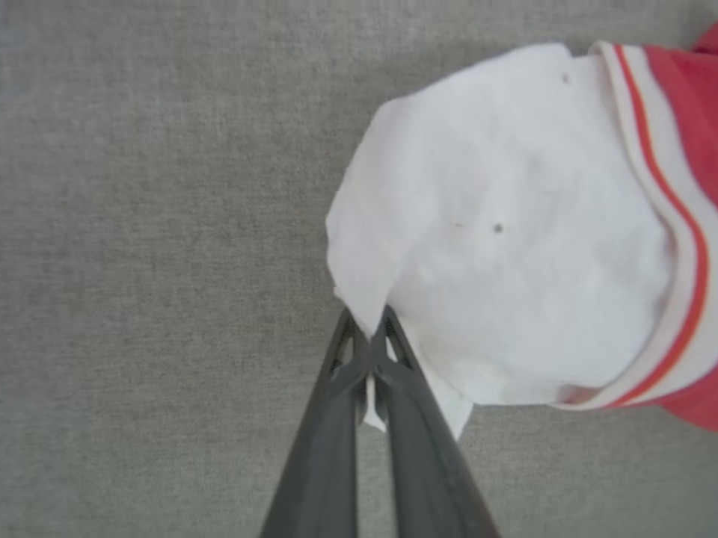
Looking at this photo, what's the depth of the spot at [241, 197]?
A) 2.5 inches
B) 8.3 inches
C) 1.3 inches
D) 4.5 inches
D)
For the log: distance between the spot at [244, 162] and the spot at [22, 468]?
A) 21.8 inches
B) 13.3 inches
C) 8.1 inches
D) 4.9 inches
D)
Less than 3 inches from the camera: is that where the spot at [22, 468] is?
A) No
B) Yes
A)
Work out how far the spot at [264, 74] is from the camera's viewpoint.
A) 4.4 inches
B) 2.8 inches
A)
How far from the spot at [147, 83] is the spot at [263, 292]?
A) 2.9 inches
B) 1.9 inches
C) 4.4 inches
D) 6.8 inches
A)
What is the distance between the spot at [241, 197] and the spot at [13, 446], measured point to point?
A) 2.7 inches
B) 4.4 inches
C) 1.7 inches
B)
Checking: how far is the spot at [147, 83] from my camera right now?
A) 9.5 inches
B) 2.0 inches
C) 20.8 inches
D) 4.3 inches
D)
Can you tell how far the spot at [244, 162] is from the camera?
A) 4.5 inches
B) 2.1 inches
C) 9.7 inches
A)
